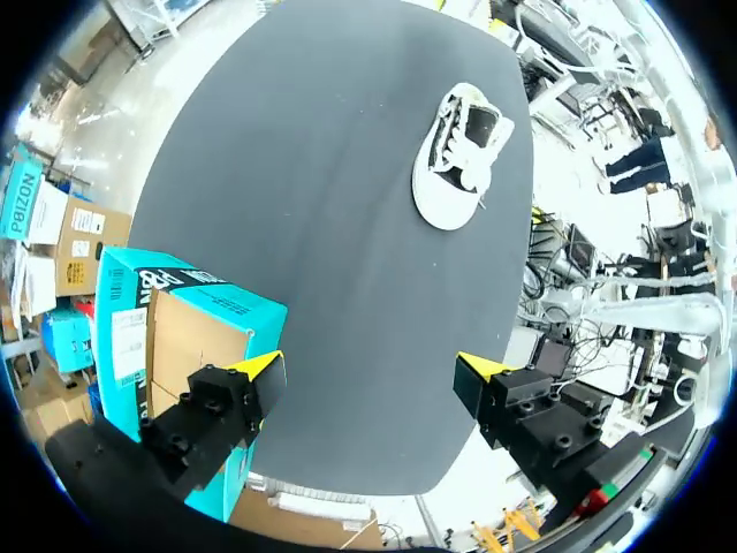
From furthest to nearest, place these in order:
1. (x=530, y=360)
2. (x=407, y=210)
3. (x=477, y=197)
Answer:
(x=530, y=360)
(x=407, y=210)
(x=477, y=197)

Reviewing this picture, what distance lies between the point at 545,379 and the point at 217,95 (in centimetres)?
56.2

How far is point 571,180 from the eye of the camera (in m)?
1.33

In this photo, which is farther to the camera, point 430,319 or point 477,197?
point 430,319

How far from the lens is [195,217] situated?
11.64 inches

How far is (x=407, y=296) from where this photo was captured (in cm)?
33.2

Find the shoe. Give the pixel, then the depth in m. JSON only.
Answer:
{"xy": [461, 156], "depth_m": 0.271}

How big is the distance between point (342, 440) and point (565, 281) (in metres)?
1.34

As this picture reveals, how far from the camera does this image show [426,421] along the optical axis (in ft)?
1.10

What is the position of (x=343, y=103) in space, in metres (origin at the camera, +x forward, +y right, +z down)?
(0.325, -0.044, -0.273)

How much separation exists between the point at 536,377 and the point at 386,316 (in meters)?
0.26

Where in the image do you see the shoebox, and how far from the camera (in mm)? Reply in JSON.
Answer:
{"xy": [174, 347], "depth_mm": 281}

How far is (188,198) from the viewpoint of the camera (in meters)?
0.29

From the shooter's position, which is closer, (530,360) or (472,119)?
(472,119)

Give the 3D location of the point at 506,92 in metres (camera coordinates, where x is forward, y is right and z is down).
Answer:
(0.369, 0.300, -0.397)

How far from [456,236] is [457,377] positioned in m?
0.27

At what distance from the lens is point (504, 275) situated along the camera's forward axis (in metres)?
0.35

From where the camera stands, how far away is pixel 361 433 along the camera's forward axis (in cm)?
32.2

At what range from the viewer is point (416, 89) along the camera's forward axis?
341mm
